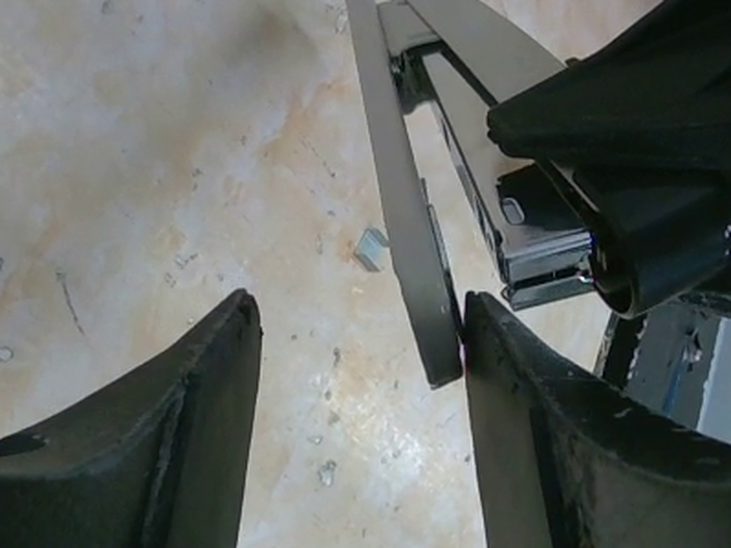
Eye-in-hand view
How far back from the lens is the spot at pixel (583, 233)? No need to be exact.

5 in, roughly.

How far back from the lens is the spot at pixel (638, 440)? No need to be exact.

3 in, roughly.

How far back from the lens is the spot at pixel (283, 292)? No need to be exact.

10 in, roughly.

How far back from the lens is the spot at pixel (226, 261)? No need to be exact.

9 in, roughly.

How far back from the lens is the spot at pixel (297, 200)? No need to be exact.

10 in, roughly.

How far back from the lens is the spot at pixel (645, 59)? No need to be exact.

6 in, roughly.

